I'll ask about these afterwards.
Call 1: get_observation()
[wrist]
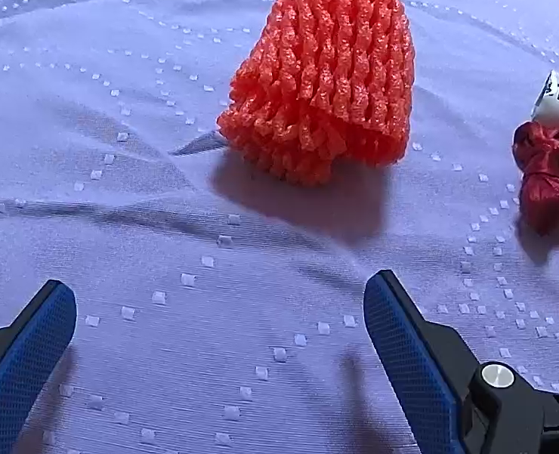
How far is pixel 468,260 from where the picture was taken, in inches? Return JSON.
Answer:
{"answer_in": 6.0}
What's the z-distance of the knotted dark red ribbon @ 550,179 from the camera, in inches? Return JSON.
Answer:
{"answer_in": 6.3}
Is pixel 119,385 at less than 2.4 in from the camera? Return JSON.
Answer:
{"answer": false}
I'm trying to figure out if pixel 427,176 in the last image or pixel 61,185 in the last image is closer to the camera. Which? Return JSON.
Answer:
{"answer": "pixel 61,185 in the last image"}
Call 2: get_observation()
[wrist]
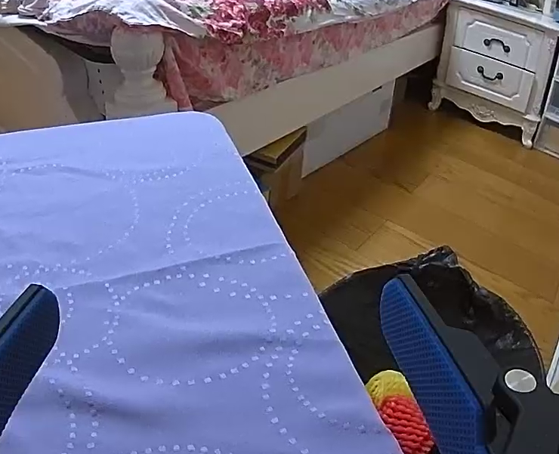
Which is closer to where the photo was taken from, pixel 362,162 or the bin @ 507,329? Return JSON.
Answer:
{"answer": "bin @ 507,329"}
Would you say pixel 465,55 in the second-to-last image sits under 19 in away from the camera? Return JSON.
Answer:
{"answer": true}
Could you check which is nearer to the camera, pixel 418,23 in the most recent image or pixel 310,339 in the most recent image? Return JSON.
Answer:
{"answer": "pixel 310,339 in the most recent image"}
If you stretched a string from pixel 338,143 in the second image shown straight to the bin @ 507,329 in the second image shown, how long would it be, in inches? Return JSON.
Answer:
{"answer_in": 46.1}
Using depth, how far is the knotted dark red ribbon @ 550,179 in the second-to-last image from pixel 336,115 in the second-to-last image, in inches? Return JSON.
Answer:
{"answer_in": 3.7}
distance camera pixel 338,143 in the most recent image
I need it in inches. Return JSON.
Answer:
{"answer_in": 61.6}
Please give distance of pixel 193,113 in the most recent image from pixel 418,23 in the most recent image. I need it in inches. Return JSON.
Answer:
{"answer_in": 55.8}
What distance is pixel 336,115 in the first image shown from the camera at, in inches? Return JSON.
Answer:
{"answer_in": 5.2}
